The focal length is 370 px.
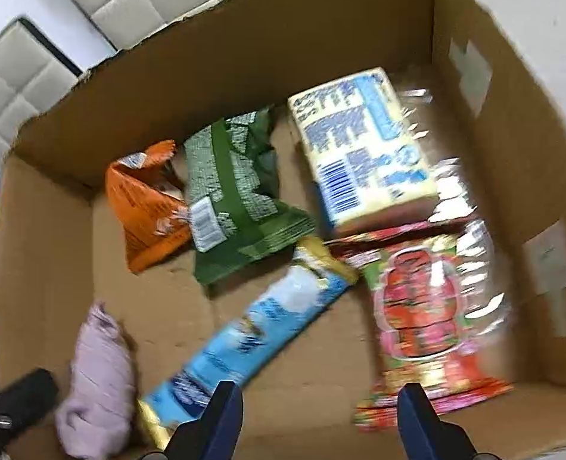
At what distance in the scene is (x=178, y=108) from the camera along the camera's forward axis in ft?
0.82

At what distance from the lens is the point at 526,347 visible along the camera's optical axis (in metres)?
0.17

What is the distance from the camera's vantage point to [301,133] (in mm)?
204

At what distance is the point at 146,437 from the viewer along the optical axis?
21.8 cm

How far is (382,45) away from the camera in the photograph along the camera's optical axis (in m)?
0.22

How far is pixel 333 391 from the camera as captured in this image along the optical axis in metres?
0.20

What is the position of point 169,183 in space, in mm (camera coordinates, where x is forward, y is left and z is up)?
(256, 82, 35)

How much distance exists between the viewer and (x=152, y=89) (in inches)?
8.99

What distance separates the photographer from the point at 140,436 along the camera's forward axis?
0.22 meters

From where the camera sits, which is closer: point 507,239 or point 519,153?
point 519,153

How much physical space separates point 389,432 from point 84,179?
0.31 metres

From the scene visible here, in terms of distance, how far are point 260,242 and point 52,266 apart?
0.17 metres

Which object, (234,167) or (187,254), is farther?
(187,254)

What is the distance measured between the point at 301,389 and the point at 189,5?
0.79 metres

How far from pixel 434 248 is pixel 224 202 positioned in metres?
0.12

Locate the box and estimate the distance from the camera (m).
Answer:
[530,143], 0.138 m

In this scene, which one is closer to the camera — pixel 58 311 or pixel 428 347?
pixel 428 347

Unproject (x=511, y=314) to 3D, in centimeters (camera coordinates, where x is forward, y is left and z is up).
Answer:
(17.8, -13.1, -4.4)
